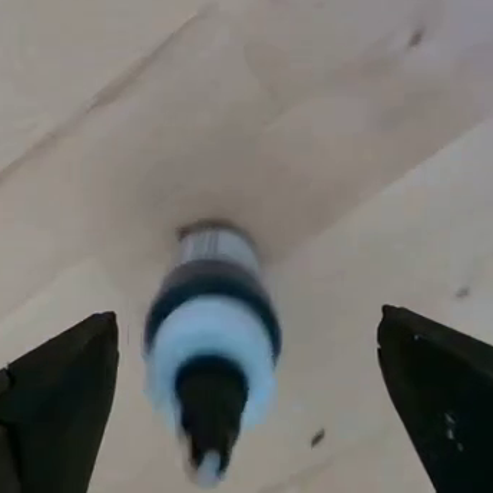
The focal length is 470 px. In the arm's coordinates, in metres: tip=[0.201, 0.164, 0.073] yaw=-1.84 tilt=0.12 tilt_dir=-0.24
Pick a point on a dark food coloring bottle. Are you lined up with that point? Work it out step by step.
Dark food coloring bottle: pixel (212, 334)
Where the gripper would land: (241, 304)
Offset right in the image ≈ -0.008 m
Offset up in the image ≈ -0.005 m
Image right, in the arm's axes = (cos(yaw), sin(yaw)) = (cos(-1.84), sin(-1.84)) = (-0.266, -0.964)
Image up, in the arm's axes = (-sin(yaw), cos(yaw)) = (0.964, -0.266)
Move = offset right * image right + offset up * image up = -0.008 * (-0.266, -0.964) + (-0.005) * (0.964, -0.266) = (-0.003, 0.009) m
Target = tip + move = (0.201, 0.164) + (-0.003, 0.009) = (0.198, 0.173) m
Length of the move = sqrt((-0.003)^2 + 0.009^2) = 0.009 m
Lined up (within 0.02 m)? 0.009 < 0.02, so yes
